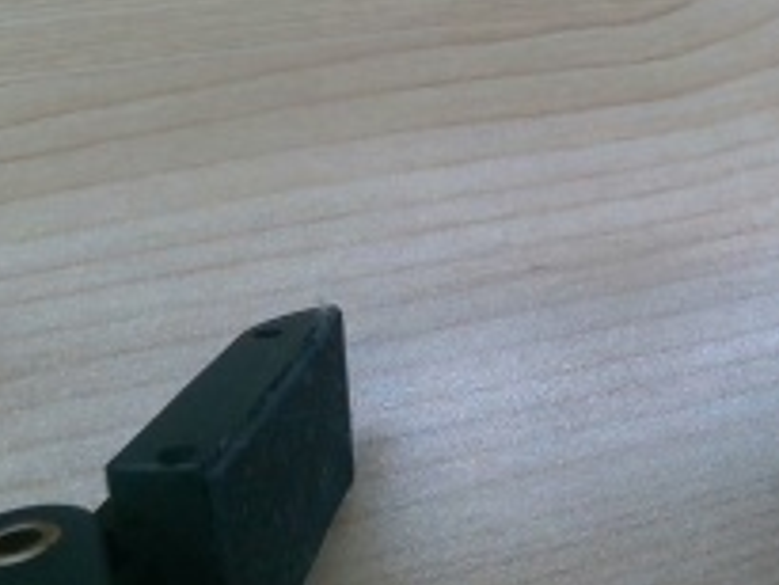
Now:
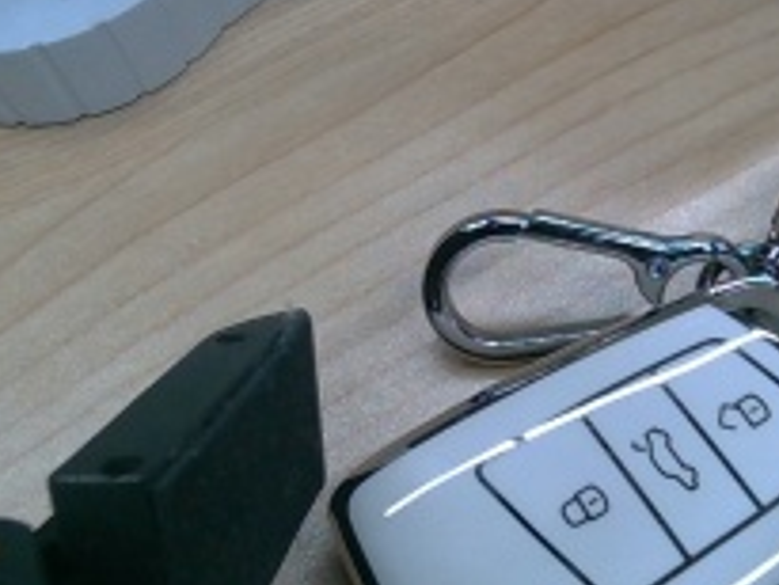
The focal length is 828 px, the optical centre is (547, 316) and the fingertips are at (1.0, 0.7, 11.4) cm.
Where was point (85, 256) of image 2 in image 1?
out of view
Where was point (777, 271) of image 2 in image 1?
out of view
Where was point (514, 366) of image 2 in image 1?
out of view
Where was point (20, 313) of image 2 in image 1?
[772, 61]
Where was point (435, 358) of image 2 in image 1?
out of view
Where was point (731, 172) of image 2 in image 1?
out of view
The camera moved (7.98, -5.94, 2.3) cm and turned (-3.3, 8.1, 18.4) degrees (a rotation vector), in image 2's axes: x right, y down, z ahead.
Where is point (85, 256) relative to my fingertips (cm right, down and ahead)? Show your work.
In image 1: out of view, so can't triangulate
Depth ≈ 12.6 cm
Right of the camera = (x - centre x) · depth / focal length = (85 - 547) · 12.6 / 828 = -7.0 cm
Down from the camera = (y - centre y) · depth / focal length = (256 - 316) · 12.6 / 828 = -0.9 cm
Offset = (right, down, depth) - fingertips = (-7.0, -0.9, 12.6) - (1.0, 0.7, 11.4) = (-8.0, -1.6, 1.2) cm
Would the fingertips close on that exact spot? no
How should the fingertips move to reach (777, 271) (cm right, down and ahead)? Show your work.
In image 1: out of view, so can't triangulate
Depth ≈ 11.9 cm
Right of the camera = (x - centre x) · depth / focal length = (777 - 547) · 11.9 / 828 = 3.3 cm
Down from the camera = (y - centre y) · depth / focal length = (271 - 316) · 11.9 / 828 = -0.6 cm
Offset = (right, down, depth) - fingertips = (3.3, -0.6, 11.9) - (1.0, 0.7, 11.4) = (2.3, -1.3, 0.5) cm
Would the fingertips close on that exact spot? maybe
